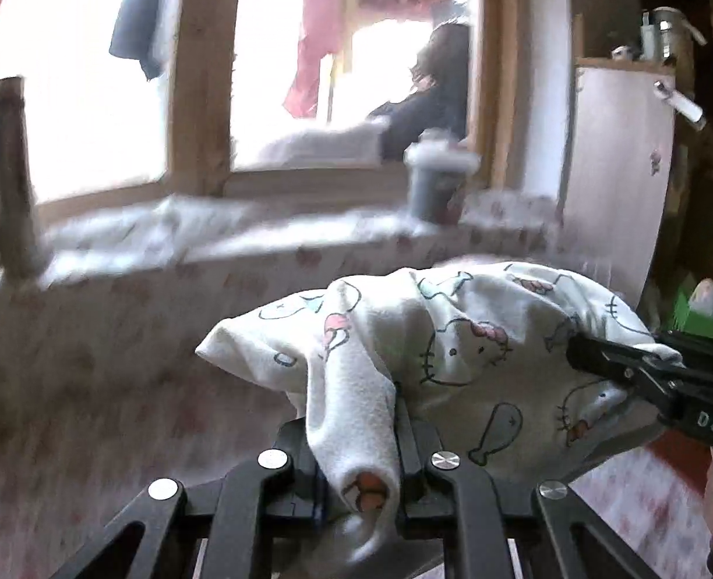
[request] In the actual world, pixel (593, 352) is how far from the pink floral sheet at (64, 376)? Answer in millimeters. Answer in a sentence.
[reply] They're about 463 mm apart.
[request] What's the as-the-crow-flies distance from the pale cabinet at (618, 173) to the person at (431, 85)? Answer in millimeters. Tell me briefly.
[reply] Best guess: 529 mm.
[request] Tell me the distance from the viewpoint to the person at (431, 85). Answer in millimeters. Answer in a sentence.
[reply] The person at (431, 85) sits about 802 mm away.
[request] Say which is more distant from the camera: the pink floral sheet at (64, 376) or the pale cabinet at (618, 173). Tell me briefly.
[reply] The pale cabinet.
[request] depth from camera for pixel (148, 209)
Answer in millimeters. Tell me briefly.
[reply] Somewhere near 348 mm.
